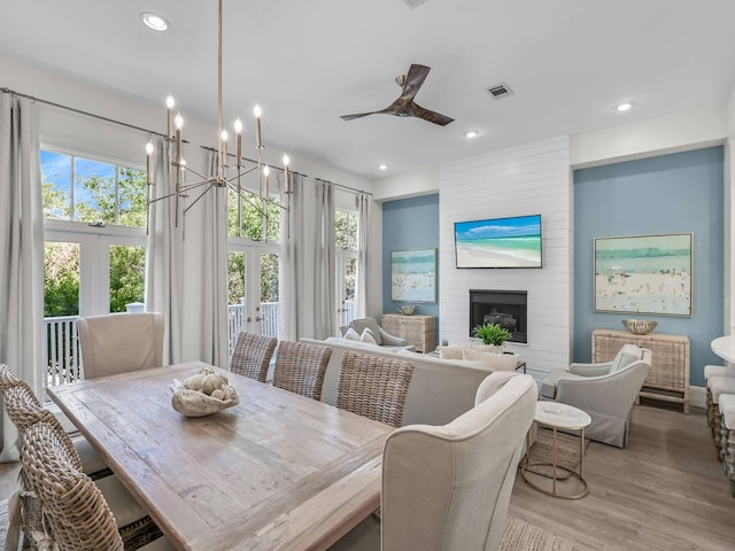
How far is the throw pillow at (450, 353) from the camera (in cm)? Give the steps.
Edges: (438, 352), (462, 352)
True size ≈ 18.9 cm
Apparent size = 462 - 438 = 24 px
Focal length ≈ 360 px
Depth = focal length × true size / apparent size = 360 × 18.9 / 24 = 283.5 cm
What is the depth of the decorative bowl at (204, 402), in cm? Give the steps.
Edges: (171, 398), (238, 403)
True size ≈ 31.9 cm
Apparent size = √((238 - 171)² + (403 - 398)²) = 67 px
Depth = focal length × true size / apparent size = 360 × 31.9 / 67 = 171.4 cm
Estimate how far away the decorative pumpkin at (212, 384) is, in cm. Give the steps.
Edges: (201, 384), (227, 384)
True size ≈ 13.2 cm
Apparent size = 227 - 201 = 26 px
Depth = focal length × true size / apparent size = 360 × 13.2 / 26 = 182.8 cm
